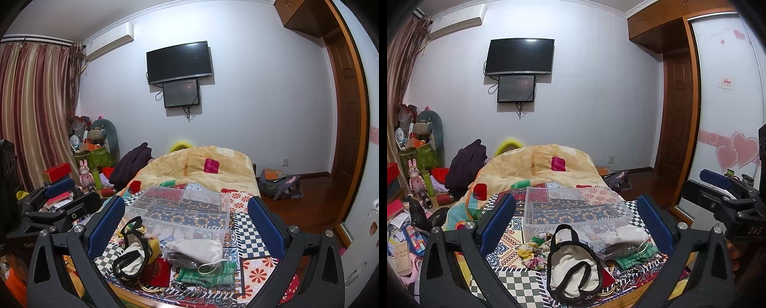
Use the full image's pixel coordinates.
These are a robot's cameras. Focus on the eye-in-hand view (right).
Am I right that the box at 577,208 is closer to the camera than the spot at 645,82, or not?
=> Yes
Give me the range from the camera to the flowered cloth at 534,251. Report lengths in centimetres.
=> 23cm, roughly.
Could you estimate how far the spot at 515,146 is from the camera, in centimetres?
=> Depth: 151cm.
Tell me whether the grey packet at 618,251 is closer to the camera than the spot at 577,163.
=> Yes
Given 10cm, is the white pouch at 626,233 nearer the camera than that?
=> No
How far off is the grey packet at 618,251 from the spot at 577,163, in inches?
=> It's about 27in.
